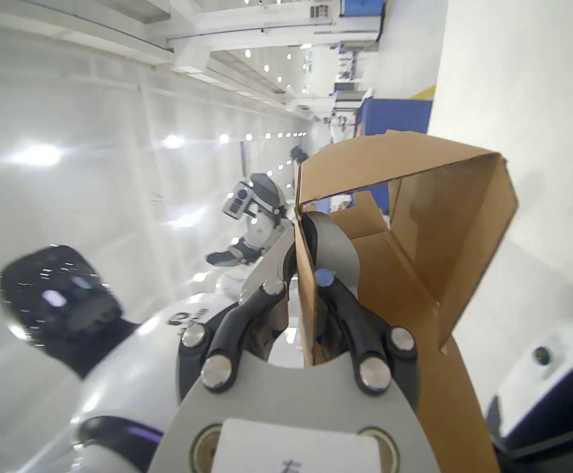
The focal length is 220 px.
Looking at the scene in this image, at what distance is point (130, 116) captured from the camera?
3.525m

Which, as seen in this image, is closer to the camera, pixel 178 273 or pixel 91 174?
pixel 91 174

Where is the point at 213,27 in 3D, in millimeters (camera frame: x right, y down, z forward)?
(-1392, -3535, 3677)

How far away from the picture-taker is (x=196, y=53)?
12.594 feet

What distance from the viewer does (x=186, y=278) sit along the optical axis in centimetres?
449.7

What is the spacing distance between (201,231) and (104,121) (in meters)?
2.574

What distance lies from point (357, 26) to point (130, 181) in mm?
5121

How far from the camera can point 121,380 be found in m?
0.278

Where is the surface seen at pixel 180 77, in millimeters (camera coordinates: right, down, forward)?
(-2243, -2981, 4226)

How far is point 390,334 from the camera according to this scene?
0.070 meters

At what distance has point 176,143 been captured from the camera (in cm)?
420.8

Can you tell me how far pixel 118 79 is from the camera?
3326mm

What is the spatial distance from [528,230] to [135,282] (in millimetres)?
4636

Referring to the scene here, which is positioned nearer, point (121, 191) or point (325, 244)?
point (325, 244)

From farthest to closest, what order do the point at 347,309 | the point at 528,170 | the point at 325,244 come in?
the point at 528,170
the point at 325,244
the point at 347,309

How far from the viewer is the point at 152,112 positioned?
12.363 ft

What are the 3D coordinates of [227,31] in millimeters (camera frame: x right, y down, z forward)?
(-1165, -3534, 3779)

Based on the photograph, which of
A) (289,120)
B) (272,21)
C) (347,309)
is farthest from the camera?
(289,120)

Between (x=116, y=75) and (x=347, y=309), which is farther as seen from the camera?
(x=116, y=75)

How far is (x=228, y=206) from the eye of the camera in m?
0.384

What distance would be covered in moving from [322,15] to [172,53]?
2.870m

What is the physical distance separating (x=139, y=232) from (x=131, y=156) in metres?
1.299

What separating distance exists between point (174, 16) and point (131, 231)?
3846mm
